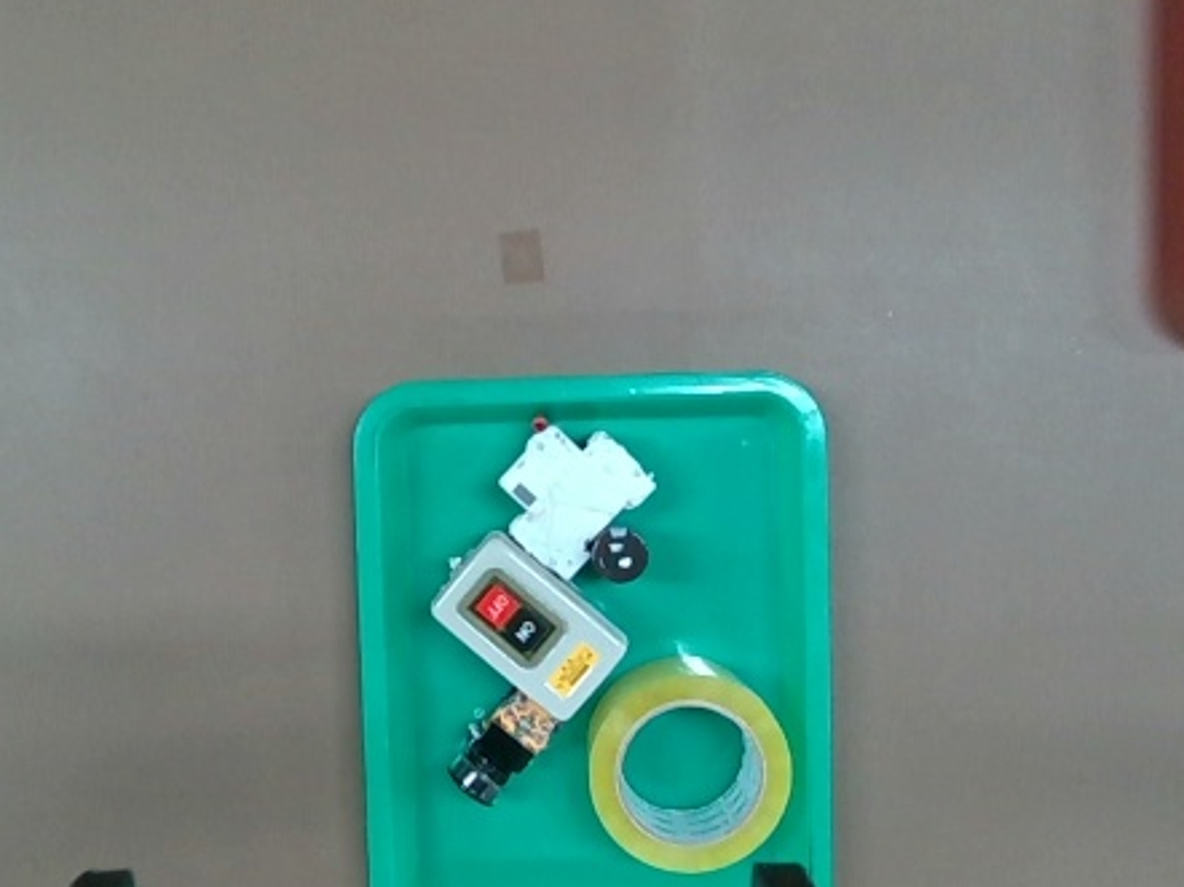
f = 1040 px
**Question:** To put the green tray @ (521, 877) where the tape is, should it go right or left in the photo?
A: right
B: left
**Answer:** A

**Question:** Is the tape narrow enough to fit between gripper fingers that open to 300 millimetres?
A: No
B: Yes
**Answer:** B

